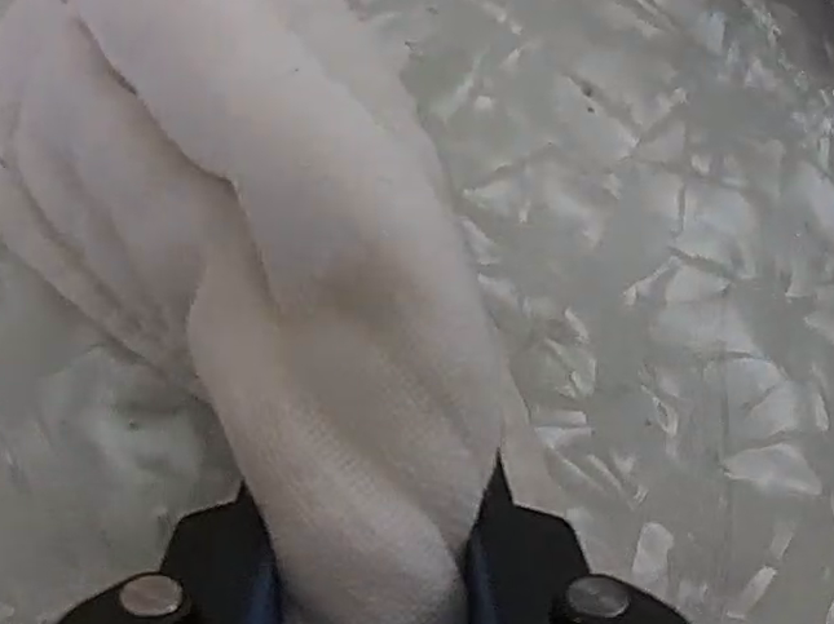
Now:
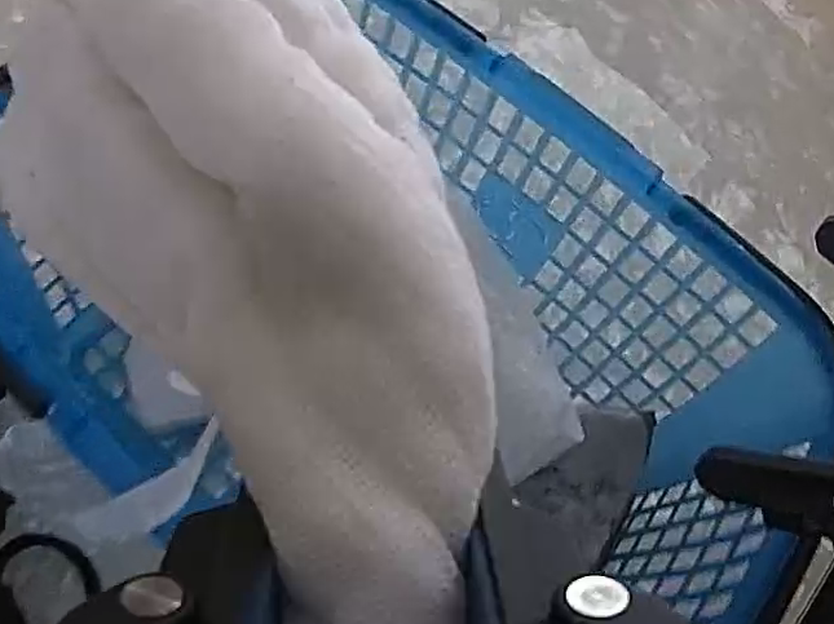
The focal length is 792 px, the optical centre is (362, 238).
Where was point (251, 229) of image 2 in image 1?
moved
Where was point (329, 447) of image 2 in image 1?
moved
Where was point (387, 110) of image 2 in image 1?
moved
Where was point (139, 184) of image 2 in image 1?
moved
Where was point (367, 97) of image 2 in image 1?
moved
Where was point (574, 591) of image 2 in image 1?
on the gripper
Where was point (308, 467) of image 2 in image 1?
moved
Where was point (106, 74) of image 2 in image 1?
moved
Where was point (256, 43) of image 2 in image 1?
moved
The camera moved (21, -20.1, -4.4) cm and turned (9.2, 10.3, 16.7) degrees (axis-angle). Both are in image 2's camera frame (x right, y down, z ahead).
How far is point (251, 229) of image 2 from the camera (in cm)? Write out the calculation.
In image 1: it moved, so can't triangulate
Depth by eye ~ 10.3 cm
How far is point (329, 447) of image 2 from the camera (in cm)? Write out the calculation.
In image 1: it moved, so can't triangulate
Depth by eye ~ 9.3 cm
